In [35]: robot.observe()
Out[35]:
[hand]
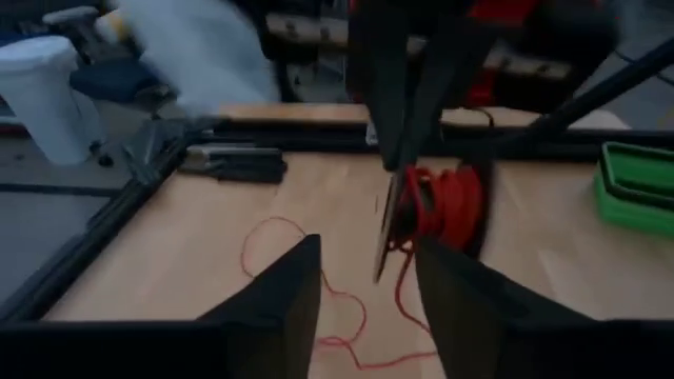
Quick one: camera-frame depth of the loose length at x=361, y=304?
0.315 m
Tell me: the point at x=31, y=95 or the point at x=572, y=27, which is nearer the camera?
the point at x=572, y=27
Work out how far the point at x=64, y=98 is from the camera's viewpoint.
1.810 m
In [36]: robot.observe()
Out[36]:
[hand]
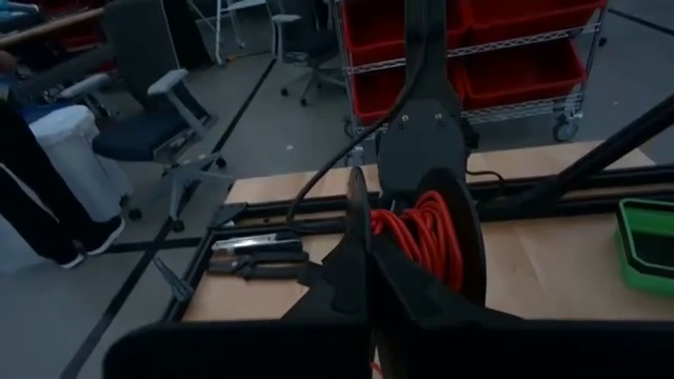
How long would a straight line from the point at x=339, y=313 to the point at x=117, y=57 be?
2.268 m
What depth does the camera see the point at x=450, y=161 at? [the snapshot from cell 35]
0.503 m
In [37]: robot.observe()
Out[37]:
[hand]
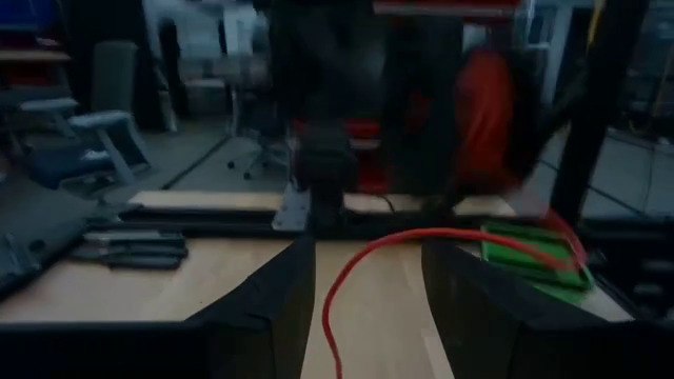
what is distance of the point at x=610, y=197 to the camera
2.648 m
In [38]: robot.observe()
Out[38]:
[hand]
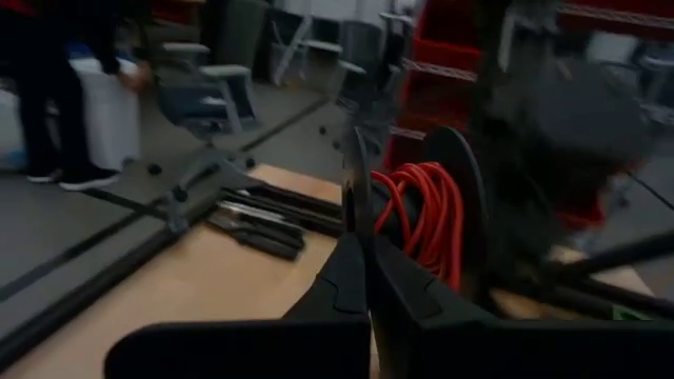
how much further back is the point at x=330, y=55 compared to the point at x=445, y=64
3.056 m
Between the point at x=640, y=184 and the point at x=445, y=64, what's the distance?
3.033 m
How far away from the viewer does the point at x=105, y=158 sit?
2.072 m
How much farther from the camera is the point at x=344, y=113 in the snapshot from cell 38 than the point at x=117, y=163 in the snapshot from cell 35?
1.870 m
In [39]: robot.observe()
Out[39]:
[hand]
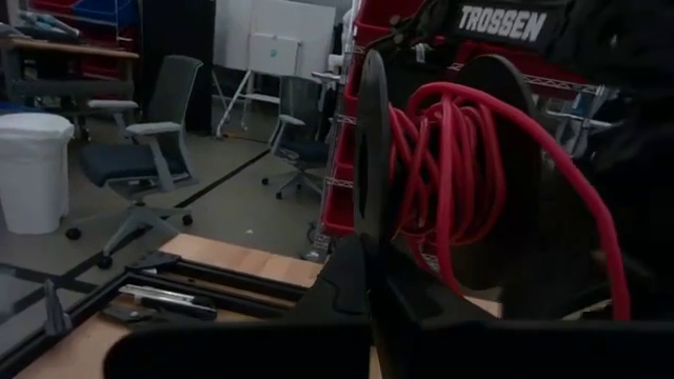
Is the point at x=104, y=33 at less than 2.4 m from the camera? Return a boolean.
false
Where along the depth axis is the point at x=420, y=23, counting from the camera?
0.362 m
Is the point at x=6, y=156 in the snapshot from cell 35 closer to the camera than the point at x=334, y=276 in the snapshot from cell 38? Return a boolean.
false
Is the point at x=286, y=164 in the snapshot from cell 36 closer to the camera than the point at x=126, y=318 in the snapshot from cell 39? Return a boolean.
false
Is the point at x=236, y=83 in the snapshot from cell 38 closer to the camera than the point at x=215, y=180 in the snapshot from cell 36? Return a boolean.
true
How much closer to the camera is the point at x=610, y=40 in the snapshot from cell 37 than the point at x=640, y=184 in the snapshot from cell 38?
2.860 m
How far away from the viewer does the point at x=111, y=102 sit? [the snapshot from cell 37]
1.772 m
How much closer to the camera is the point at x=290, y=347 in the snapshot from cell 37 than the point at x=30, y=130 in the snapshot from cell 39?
1.665 m
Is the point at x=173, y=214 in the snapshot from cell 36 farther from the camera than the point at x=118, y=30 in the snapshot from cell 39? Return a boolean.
false
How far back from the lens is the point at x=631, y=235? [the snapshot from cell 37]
0.524 m
